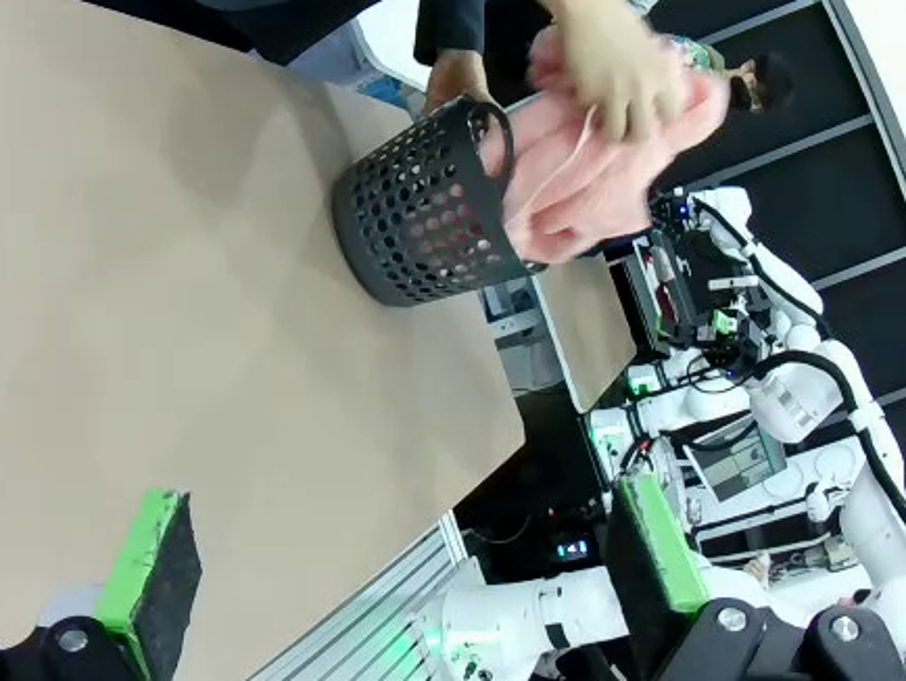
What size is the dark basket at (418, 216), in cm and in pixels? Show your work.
Real size ≈ 20.1 cm
Opposite edges: (410, 128), (452, 294)
Size in pixels = √((452 - 410)² + (294 - 128)²) = 171 px
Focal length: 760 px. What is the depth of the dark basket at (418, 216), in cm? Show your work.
Distance from the camera = focal length · real size / size in pixels = 760 · 20.1 / 171 = 89.3 cm
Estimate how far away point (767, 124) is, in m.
4.42
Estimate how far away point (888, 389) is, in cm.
425.1
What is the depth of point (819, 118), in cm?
426.6
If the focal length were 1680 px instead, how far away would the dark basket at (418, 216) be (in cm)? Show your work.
Distance from the camera = focal length · real size / size in pixels = 1680 · 20.1 / 171 = 197.5 cm
